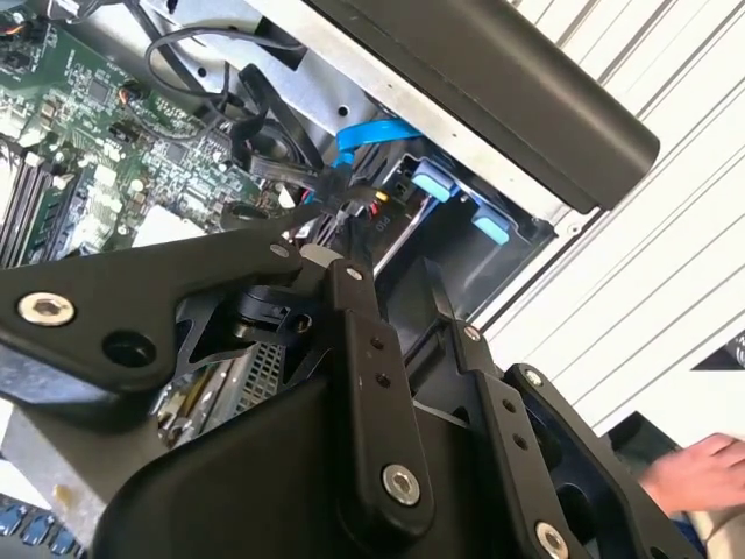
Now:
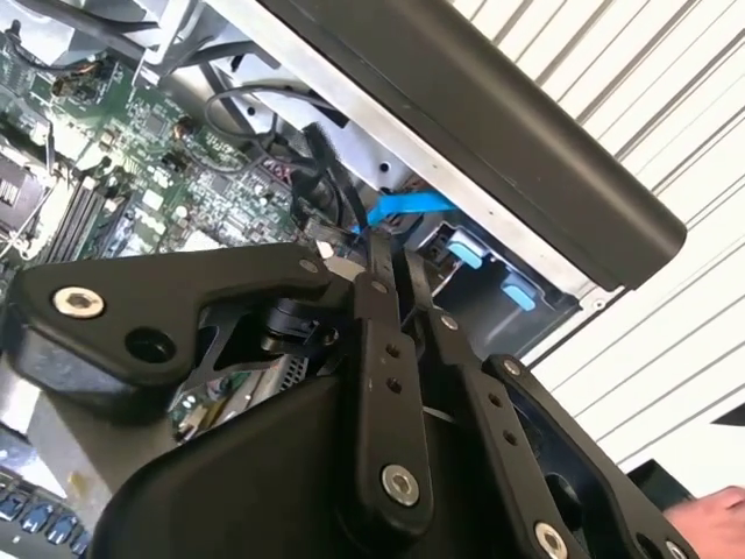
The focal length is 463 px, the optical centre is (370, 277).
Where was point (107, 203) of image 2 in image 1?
[55, 180]
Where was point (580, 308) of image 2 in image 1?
[555, 235]
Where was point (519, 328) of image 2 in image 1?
[495, 269]
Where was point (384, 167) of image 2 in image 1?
[343, 111]
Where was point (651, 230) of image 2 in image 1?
[623, 143]
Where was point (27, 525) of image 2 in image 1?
[0, 529]
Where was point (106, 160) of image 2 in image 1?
[51, 135]
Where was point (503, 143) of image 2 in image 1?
[461, 54]
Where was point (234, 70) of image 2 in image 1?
[171, 11]
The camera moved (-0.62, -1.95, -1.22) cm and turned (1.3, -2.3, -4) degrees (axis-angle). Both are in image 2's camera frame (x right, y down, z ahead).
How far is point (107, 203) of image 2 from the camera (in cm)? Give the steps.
In image 1: (55, 180)
Lens distortion: small
With the camera's turn undone = (55, 180) rotated by (-1.3, 2.3, 4) degrees = (90, 173)
Shift in y = 173 - 203 = -30 px
Pixels from centre = 173 - 277 = -104 px
Depth = (focal length * move down - pixels from centre * move ahead) / shift = (463 * (-1.95) - (-104) * (-1.22)) / (-30) = (-902.85 - 126.88) / (-30) = -1029.73 / (-30) = 34.3 cm
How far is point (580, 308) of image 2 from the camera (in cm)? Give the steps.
In image 1: (555, 235)
Lens distortion: small
With the camera's turn undone = (555, 235) rotated by (-1.3, 2.3, 4) degrees = (579, 259)
Shift in y = 259 - 308 = -49 px
Pixels from centre = 259 - 277 = -18 px
Depth = (focal length * move down - pixels from centre * move ahead) / shift = (463 * (-1.95) - (-18) * (-1.22)) / (-49) = (-902.85 - 21.96) / (-49) = -924.81 / (-49) = 18.9 cm
